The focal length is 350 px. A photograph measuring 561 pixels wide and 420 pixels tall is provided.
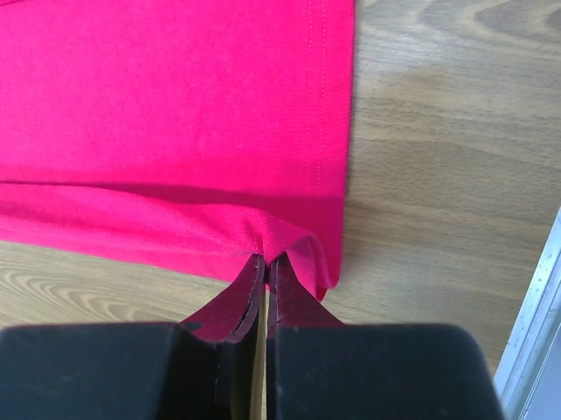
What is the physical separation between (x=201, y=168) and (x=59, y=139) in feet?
0.364

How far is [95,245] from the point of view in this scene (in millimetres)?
248

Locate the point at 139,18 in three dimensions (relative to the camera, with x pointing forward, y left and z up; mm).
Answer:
(194, 81, 110)

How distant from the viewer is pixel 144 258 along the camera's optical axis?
0.240 m

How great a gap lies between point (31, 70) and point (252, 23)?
0.161 meters

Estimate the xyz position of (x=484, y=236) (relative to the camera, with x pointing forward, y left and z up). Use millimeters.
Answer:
(176, -103, -12)

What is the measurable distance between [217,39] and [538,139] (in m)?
0.165

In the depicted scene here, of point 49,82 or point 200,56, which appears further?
point 49,82

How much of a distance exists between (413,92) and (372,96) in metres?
0.019

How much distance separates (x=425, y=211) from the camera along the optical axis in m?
0.181

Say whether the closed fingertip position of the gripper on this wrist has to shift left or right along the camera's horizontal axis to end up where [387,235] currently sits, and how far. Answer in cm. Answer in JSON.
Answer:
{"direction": "right", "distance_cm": 6.3}

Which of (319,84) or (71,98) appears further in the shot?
(71,98)

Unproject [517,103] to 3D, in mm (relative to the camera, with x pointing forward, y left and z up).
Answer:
(156, -107, 50)

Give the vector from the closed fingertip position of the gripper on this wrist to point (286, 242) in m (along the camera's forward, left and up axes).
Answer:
(-0.005, -0.007, 0.007)

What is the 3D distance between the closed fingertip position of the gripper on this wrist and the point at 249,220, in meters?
0.027

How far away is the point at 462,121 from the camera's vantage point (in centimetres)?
16.4

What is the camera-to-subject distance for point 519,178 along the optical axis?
16.4 centimetres

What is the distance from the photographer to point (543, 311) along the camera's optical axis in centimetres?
17.7

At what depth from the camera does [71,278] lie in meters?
0.280

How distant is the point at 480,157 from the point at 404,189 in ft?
0.125

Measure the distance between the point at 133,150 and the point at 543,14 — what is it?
22.4cm

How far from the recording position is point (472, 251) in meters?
0.179

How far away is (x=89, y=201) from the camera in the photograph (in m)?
0.233

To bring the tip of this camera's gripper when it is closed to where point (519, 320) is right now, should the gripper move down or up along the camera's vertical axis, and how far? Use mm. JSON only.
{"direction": "down", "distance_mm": 38}

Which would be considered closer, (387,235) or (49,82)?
(387,235)

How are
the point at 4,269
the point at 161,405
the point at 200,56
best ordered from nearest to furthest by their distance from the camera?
the point at 161,405, the point at 200,56, the point at 4,269

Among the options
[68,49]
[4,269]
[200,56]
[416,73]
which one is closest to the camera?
[416,73]
